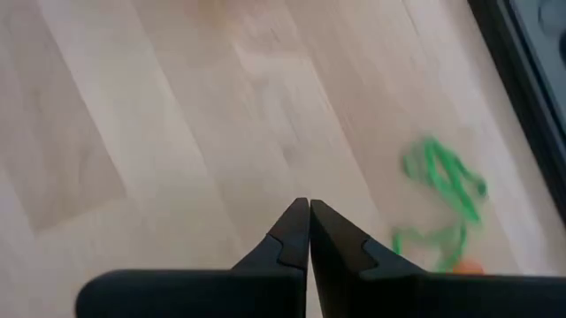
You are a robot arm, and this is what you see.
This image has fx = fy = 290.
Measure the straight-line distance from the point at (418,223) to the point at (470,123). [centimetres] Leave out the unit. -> 9.5
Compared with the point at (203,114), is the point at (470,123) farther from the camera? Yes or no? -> Yes
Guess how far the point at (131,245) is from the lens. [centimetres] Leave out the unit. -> 16.0
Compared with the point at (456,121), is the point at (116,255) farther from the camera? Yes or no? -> No
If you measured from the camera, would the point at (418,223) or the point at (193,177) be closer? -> point at (193,177)
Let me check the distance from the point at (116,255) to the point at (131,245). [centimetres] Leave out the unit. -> 0.9
